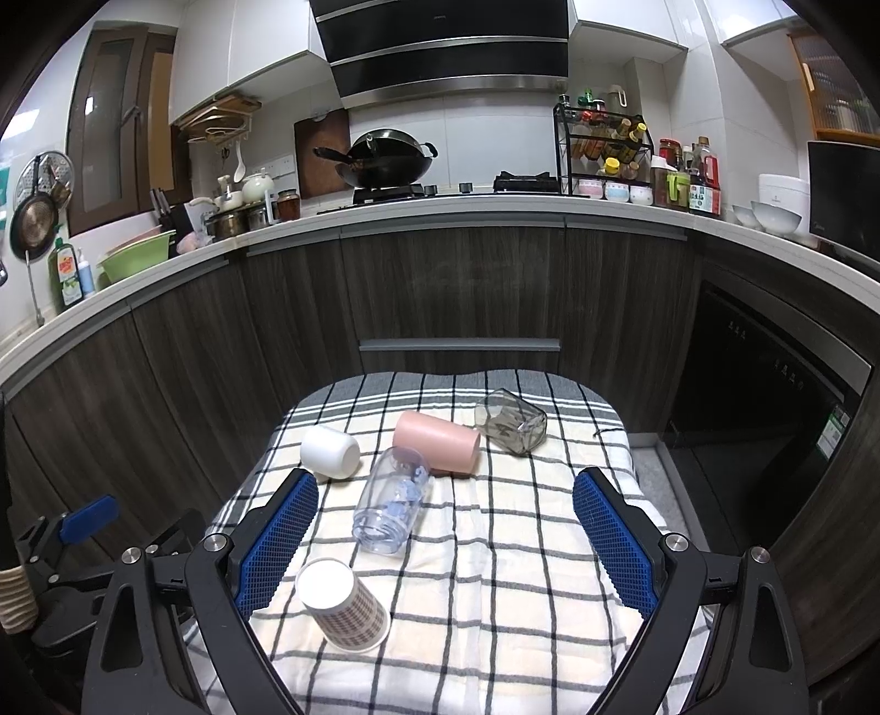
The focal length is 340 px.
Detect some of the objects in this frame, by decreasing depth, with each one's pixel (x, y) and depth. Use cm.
1. wooden cutting board: [318, 176]; 123.1 cm
2. black wok: [380, 171]; 89.8 cm
3. white cup: [615, 191]; 88.8 cm
4. black spice rack: [576, 128]; 88.1 cm
5. white cup: [641, 195]; 86.7 cm
6. gray glass cup: [513, 423]; 46.1 cm
7. pink cup: [445, 445]; 42.6 cm
8. white cup: [325, 450]; 42.3 cm
9. clear plastic bottle: [391, 499]; 34.1 cm
10. patterned paper cup: [349, 615]; 21.4 cm

